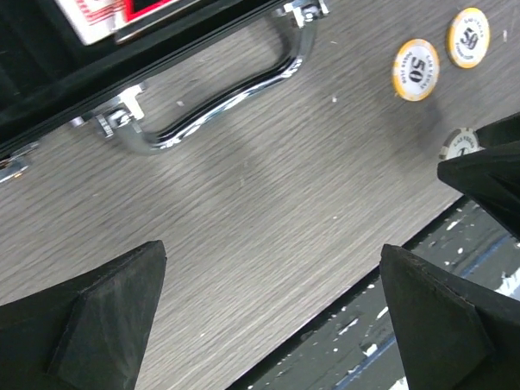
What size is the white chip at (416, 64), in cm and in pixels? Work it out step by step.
True size: about 3.9 cm
Edge pixels: (411, 100), (421, 39)
Size in the image = sqrt((421 - 411)^2 + (100 - 39)^2) = 62 px
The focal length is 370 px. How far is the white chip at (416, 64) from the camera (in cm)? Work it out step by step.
Distance from the camera = focal length * true size / size in the image = 370 * 3.9 / 62 = 23.3 cm
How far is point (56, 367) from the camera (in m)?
0.08
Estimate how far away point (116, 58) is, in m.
0.14
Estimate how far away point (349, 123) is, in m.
0.24
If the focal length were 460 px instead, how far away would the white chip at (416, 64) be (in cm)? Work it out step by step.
Distance from the camera = focal length * true size / size in the image = 460 * 3.9 / 62 = 28.9 cm
